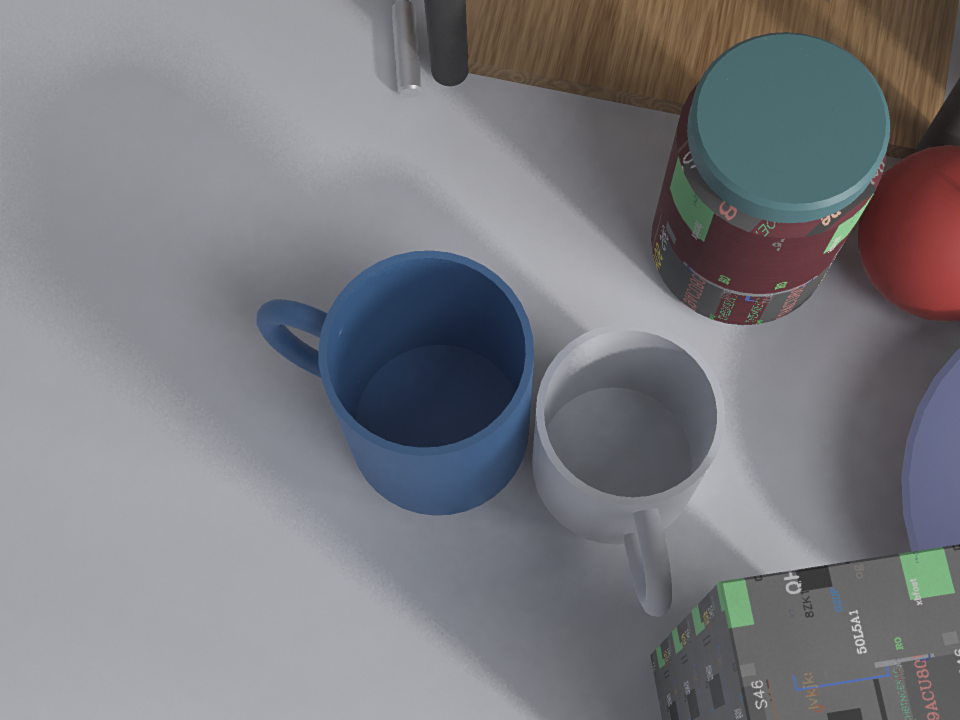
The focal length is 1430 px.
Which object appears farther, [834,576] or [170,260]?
[170,260]

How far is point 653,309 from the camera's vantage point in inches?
24.94

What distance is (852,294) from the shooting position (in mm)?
634

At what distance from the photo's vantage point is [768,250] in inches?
21.33

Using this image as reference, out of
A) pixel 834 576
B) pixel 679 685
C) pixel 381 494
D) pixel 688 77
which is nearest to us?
pixel 834 576

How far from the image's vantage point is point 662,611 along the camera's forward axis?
542 mm

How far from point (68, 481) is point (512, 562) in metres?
0.19

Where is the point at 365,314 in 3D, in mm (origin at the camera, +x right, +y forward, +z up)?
(-45, 555, 18)

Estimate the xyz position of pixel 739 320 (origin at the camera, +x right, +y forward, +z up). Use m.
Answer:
(0.113, 0.619, 0.017)

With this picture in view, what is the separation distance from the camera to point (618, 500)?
0.53 meters

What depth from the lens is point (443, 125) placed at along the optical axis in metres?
0.66

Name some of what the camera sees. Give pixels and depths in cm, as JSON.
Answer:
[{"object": "mug", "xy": [421, 376], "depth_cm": 62.2}]

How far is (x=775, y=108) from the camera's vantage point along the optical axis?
20.60 inches

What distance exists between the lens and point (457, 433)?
0.61 m

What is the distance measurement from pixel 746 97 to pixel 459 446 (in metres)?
0.17

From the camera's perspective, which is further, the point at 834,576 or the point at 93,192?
the point at 93,192

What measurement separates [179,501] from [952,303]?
33.4cm

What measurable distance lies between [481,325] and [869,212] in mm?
170
